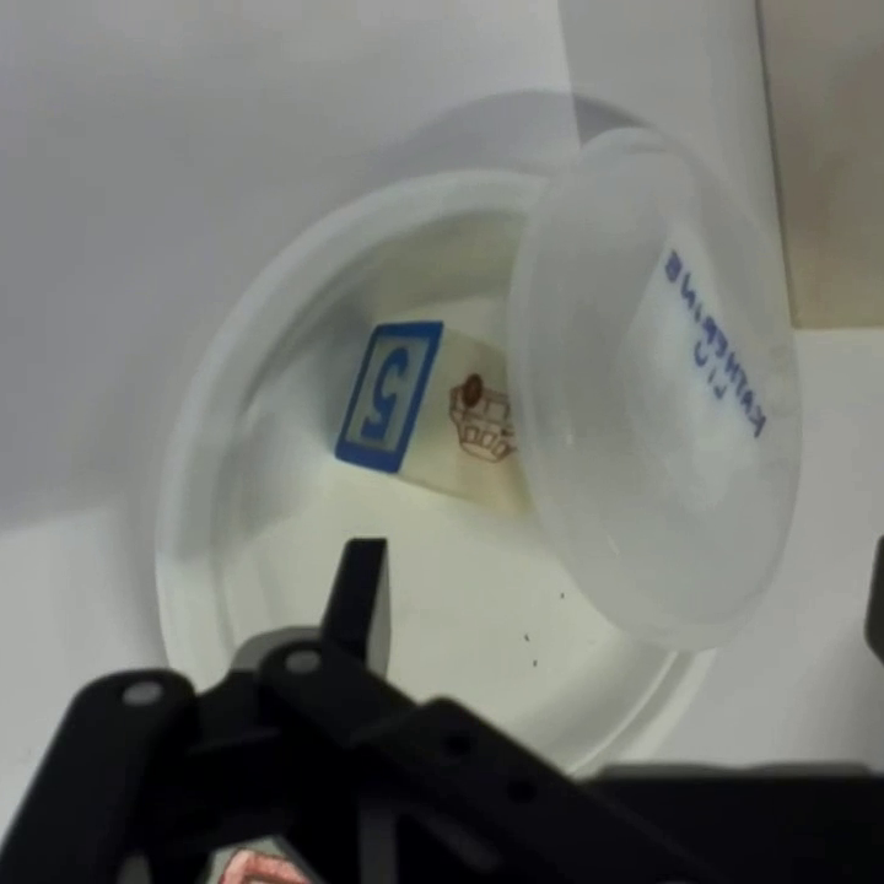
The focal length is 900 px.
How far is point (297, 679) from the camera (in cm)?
11.2
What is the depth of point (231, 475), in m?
0.169
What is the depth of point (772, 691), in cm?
26.7
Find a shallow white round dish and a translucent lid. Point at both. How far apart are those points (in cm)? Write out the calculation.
Shallow white round dish: pixel (505, 642), depth ≈ 20.5 cm
Translucent lid: pixel (652, 366), depth ≈ 19.8 cm
Gap across the image ≈ 7.0 cm
Depth gap = 20.5 - 19.8 = 0.7 cm
Distance = √(gap across the image² + depth gap²) = √(7.0² + 0.7²) = 7.0 cm
